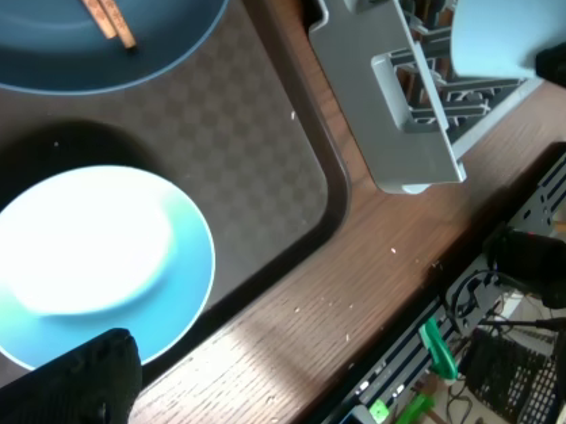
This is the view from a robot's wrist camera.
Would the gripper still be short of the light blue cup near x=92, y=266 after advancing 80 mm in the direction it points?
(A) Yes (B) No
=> (A) Yes
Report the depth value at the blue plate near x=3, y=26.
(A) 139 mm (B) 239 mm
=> (B) 239 mm
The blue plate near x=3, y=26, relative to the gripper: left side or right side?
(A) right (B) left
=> (B) left
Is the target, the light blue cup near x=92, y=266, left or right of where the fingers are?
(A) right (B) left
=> (B) left
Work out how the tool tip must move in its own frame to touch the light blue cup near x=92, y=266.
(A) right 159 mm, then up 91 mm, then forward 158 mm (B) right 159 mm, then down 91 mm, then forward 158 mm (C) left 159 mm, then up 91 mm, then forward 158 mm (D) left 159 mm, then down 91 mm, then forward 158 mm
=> (D) left 159 mm, then down 91 mm, then forward 158 mm
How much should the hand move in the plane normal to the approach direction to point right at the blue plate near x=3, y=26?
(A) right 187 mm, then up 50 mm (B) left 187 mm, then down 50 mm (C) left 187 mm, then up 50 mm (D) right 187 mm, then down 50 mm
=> (C) left 187 mm, then up 50 mm
